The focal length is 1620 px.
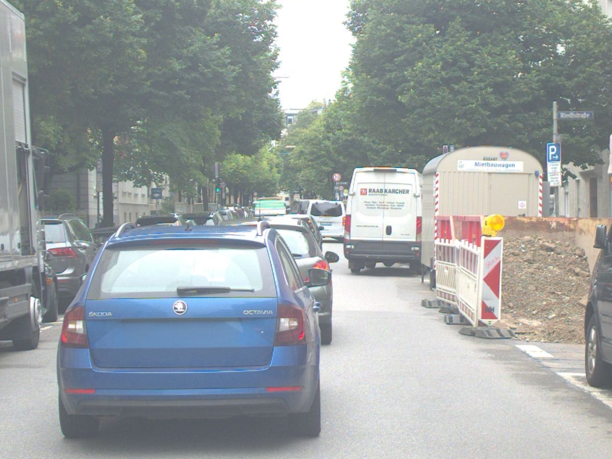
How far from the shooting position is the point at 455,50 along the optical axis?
44.8 m

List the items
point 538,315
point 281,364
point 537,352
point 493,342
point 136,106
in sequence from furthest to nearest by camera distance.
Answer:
point 136,106, point 538,315, point 493,342, point 537,352, point 281,364

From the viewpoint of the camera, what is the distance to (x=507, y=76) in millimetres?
44557

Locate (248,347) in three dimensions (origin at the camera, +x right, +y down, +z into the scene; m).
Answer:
(-0.35, 0.72, 9.97)

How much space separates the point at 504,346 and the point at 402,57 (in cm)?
3066

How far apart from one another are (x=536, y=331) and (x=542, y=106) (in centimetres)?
2621

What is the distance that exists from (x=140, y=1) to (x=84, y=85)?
23.7 ft

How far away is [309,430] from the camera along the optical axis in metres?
10.6

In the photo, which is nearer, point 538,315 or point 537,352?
point 537,352

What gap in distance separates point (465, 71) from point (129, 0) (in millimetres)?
17014

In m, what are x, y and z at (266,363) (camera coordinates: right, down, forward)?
(-0.24, 0.82, 9.98)

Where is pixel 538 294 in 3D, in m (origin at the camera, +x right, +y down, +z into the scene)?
(3.13, 0.87, 21.90)

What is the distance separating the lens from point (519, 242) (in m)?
24.2

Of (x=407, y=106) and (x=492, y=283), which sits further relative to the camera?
(x=407, y=106)

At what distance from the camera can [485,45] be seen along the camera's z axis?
4483cm

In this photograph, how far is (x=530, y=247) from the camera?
23.7 m

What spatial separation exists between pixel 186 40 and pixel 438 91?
37.1 feet

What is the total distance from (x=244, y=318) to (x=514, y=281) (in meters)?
10.8

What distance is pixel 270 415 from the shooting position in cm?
995

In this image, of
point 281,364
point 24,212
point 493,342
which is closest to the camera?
point 281,364

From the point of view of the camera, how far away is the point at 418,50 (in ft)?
151

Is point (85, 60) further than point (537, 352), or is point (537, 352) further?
point (85, 60)

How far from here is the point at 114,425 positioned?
10262 millimetres
